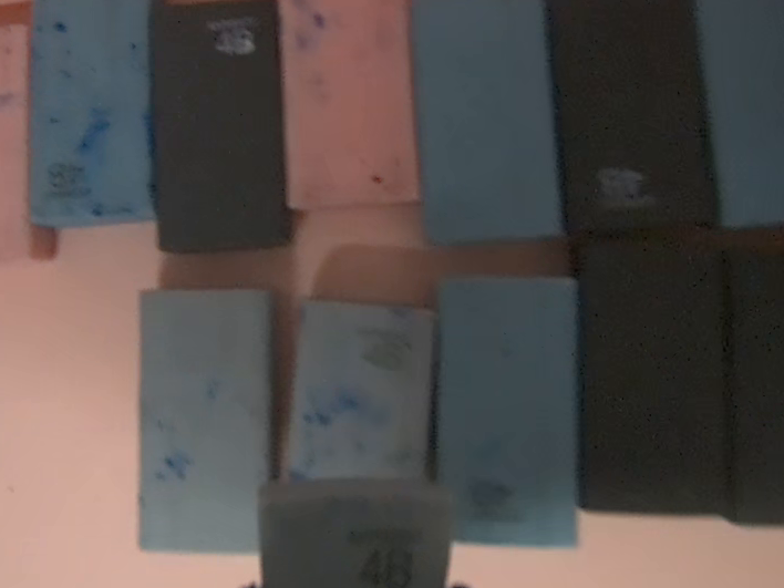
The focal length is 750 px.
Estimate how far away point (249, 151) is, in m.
0.140
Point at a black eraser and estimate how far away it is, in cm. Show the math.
Location: (215, 41)
Edge pixels: (209, 2), (226, 250)
Apparent size = sqrt((226 - 209)^2 + (250 - 2)^2) = 249 px
Real size: about 4.4 cm
Distance = focal length * real size / apparent size = 750 * 4.4 / 249 = 13.3 cm
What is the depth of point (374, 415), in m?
0.134
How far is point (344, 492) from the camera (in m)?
0.098
